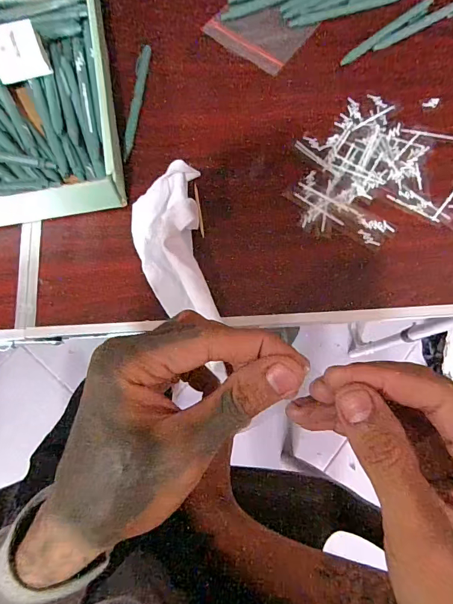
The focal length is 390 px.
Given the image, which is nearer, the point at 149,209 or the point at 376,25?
the point at 149,209

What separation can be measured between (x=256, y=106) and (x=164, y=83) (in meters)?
0.102

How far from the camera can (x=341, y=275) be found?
0.377 meters

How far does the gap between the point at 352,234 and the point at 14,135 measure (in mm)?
344

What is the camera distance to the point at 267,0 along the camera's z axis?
1.455 ft

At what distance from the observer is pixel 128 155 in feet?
1.284

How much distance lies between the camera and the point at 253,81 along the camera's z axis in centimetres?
41.8

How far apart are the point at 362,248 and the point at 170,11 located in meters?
0.342

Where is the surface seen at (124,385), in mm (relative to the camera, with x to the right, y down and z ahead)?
(-45, 37, 172)

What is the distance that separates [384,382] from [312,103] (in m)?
0.343

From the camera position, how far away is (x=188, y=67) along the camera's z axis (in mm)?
423

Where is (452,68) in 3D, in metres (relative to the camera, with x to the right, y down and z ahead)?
(0.249, -0.258, 0.426)

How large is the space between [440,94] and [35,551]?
1.743 ft

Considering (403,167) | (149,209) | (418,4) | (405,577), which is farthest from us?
(418,4)

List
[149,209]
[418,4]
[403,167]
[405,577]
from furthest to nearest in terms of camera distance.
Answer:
[418,4] > [403,167] > [149,209] > [405,577]

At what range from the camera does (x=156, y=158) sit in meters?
0.397

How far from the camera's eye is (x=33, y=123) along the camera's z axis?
0.380 meters

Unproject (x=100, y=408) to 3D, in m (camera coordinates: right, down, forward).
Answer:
(-0.056, 0.048, 0.172)

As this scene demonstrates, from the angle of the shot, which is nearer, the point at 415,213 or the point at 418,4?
the point at 415,213

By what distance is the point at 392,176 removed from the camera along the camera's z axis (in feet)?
1.293

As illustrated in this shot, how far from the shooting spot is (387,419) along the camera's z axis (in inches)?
6.69
